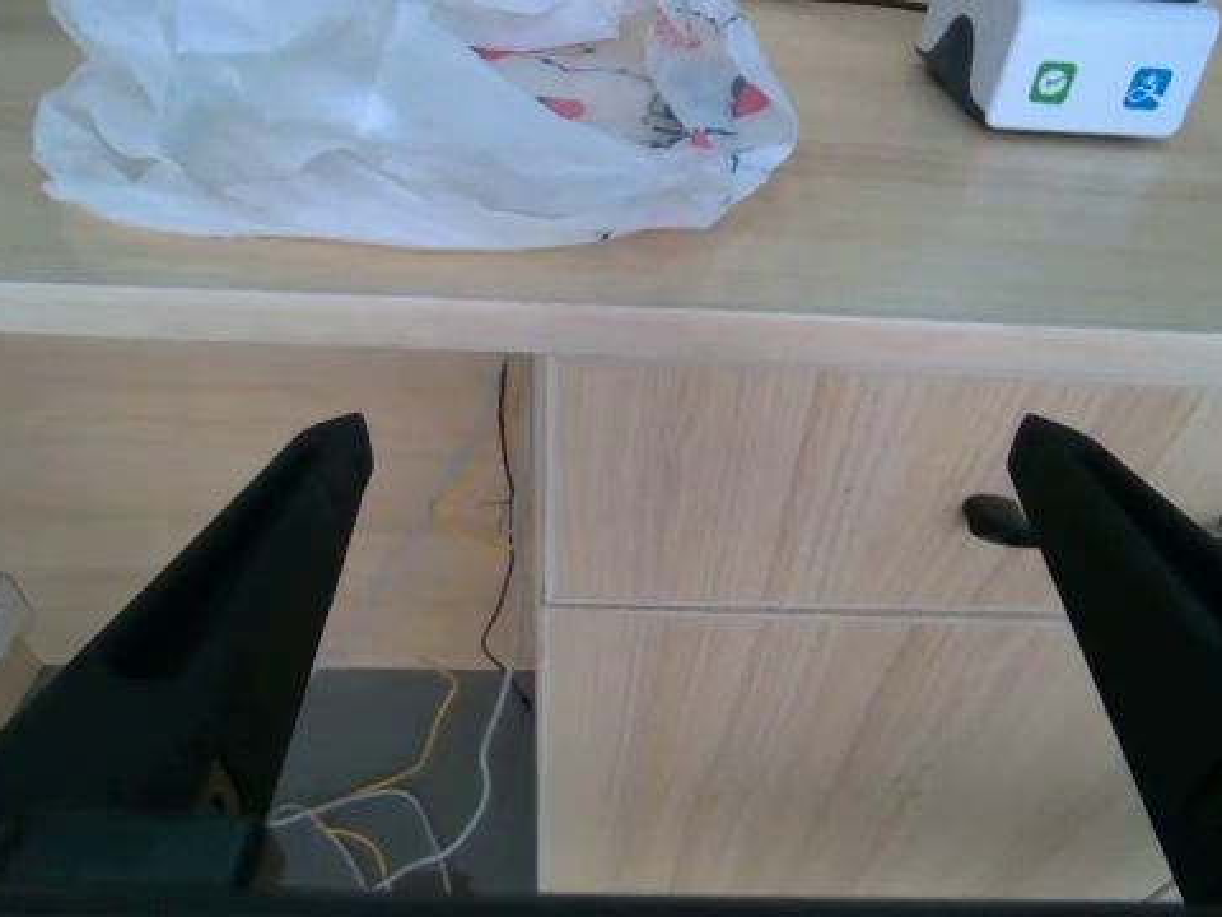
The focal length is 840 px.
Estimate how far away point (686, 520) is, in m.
0.317
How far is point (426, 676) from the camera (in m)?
1.180
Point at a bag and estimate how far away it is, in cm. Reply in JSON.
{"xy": [408, 115], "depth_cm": 20.3}
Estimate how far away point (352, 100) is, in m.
0.202
